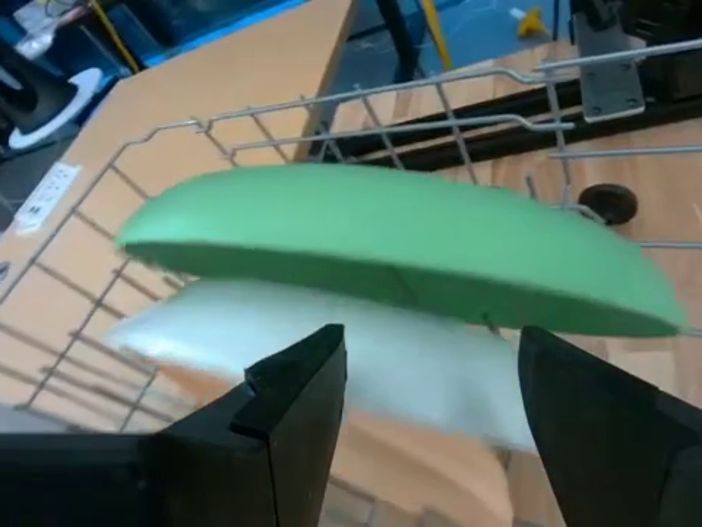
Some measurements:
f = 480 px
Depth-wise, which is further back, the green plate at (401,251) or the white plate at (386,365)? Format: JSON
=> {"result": "white plate"}
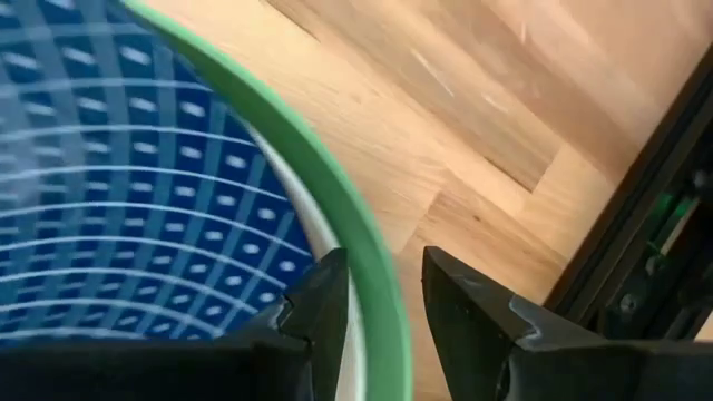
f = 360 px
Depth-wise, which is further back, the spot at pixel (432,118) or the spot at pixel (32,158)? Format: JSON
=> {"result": "spot at pixel (432,118)"}
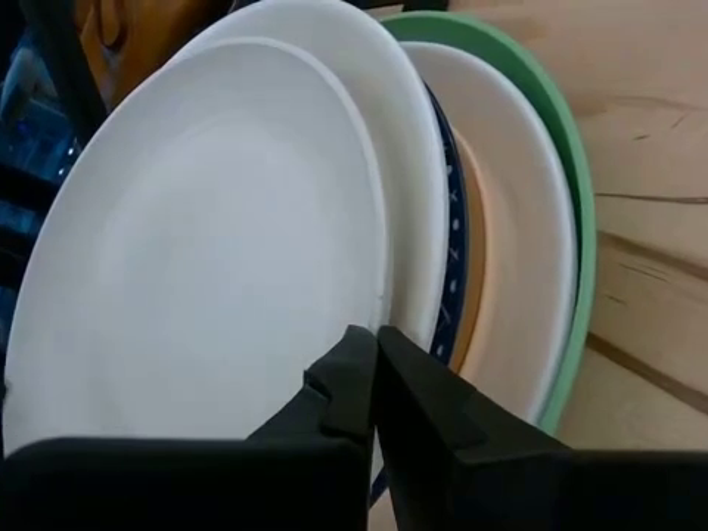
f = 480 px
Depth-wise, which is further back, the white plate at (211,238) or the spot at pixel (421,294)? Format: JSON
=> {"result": "white plate at (211,238)"}
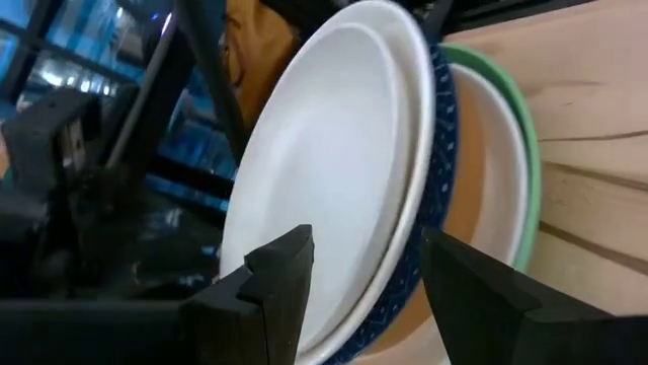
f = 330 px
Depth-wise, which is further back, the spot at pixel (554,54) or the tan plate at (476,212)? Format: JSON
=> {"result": "spot at pixel (554,54)"}
